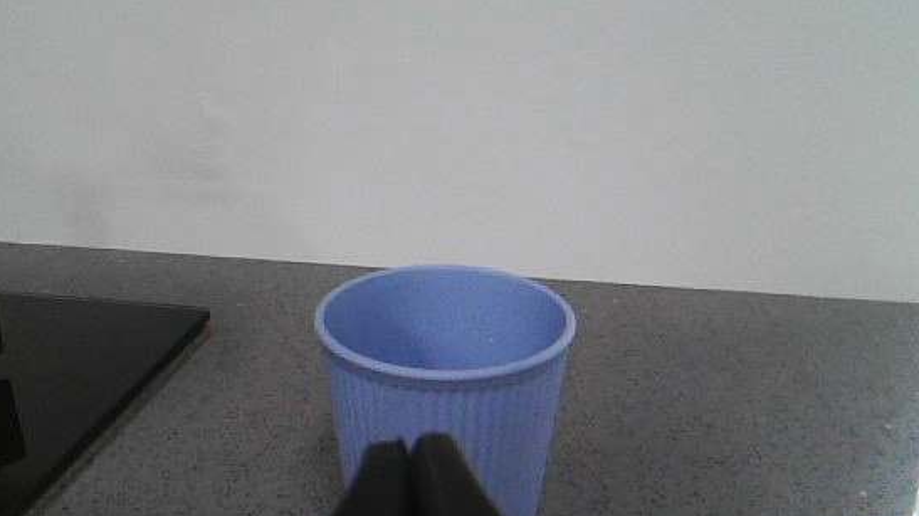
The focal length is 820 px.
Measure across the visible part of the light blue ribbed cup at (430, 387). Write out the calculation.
Real size ≈ 7.1 cm
Opposite edges: (328, 366), (555, 414)
Apparent size = √((555 - 328)² + (414 - 366)²) = 232 px
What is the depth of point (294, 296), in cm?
53.5
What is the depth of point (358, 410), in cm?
24.2
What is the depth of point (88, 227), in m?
0.617
